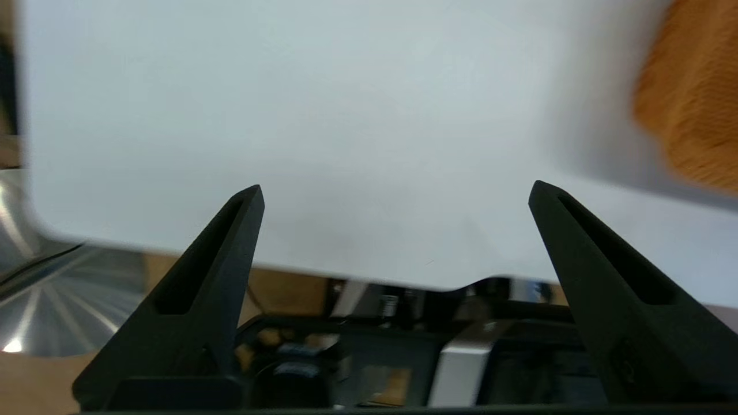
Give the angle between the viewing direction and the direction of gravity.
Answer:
15°
